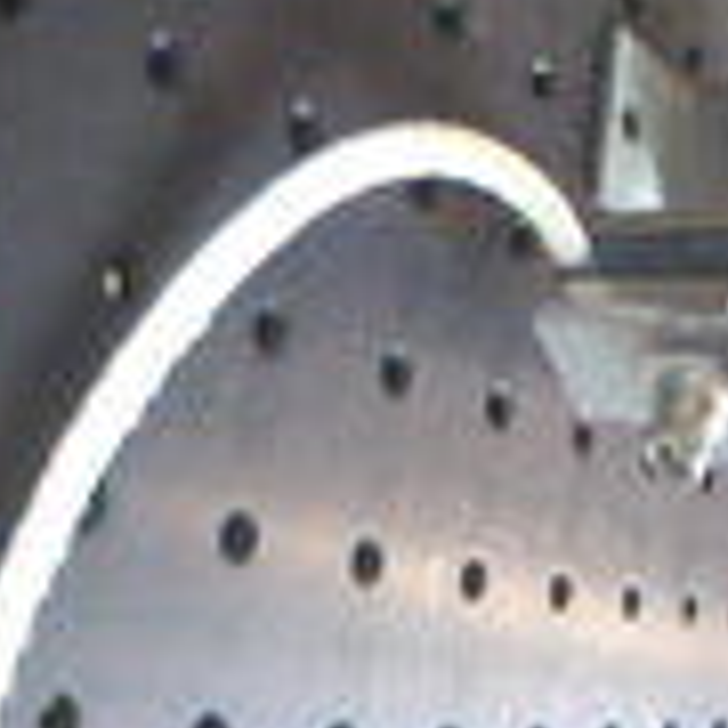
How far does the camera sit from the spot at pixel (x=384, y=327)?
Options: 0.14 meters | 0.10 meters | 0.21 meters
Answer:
0.14 meters
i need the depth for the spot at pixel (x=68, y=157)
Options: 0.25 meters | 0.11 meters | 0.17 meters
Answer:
0.11 meters
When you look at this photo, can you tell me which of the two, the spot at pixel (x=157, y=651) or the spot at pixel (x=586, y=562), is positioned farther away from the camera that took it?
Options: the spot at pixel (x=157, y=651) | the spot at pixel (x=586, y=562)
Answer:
the spot at pixel (x=586, y=562)
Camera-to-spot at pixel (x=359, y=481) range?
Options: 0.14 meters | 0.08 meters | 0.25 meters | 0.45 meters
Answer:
0.14 meters
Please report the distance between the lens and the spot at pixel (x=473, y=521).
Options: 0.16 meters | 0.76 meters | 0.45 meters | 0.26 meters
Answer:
0.16 meters
